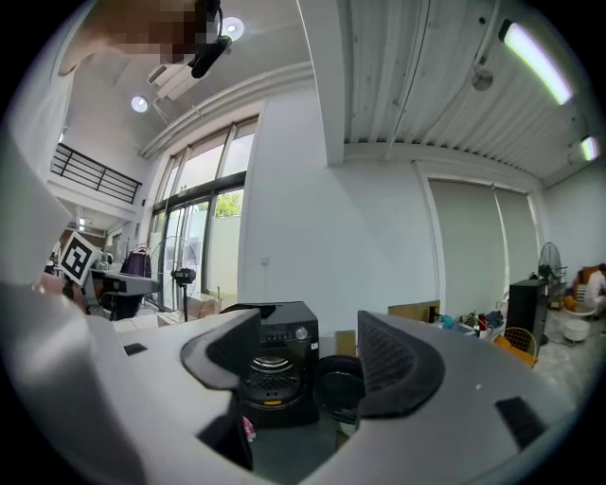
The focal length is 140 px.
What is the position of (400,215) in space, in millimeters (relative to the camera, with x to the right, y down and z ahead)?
(1068, -286, 1431)

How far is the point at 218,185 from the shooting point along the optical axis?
229.8 cm

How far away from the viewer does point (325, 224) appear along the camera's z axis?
5.154 ft

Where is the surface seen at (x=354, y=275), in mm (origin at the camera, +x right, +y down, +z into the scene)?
(511, 359, 1421)

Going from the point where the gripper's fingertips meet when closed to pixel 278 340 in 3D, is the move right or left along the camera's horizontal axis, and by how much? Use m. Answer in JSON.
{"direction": "left", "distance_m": 0.135}

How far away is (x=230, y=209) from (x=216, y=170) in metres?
1.072

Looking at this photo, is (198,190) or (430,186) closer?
(430,186)

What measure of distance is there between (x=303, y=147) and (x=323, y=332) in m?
2.371

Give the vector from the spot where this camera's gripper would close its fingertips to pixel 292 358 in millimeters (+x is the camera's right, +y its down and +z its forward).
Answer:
(-68, 609, 560)

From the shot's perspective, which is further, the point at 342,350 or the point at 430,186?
the point at 430,186

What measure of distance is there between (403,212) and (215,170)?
3.433 m

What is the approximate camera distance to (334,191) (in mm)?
1616

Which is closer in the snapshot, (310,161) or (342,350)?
(342,350)

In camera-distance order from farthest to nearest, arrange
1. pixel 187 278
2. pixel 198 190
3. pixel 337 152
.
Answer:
pixel 198 190, pixel 337 152, pixel 187 278

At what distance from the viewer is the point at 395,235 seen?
4.616ft

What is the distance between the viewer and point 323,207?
5.276 ft

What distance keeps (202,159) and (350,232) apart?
3787 millimetres

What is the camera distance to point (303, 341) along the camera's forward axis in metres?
0.695

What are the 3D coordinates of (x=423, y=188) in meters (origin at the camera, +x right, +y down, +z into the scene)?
(1.457, -0.639, 1.407)

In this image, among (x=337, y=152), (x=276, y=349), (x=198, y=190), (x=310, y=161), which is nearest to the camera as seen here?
(x=276, y=349)

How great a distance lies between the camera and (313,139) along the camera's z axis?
71.38 inches

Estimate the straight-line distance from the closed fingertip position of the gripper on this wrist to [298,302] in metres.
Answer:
1.164

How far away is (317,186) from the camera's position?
5.473 feet

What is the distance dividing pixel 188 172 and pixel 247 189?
252.0cm

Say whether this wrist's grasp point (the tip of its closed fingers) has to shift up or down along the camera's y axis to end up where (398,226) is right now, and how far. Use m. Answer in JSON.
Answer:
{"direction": "up", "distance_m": 0.207}

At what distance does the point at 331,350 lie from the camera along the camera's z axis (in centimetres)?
114.8

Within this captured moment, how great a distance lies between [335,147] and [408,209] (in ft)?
3.564
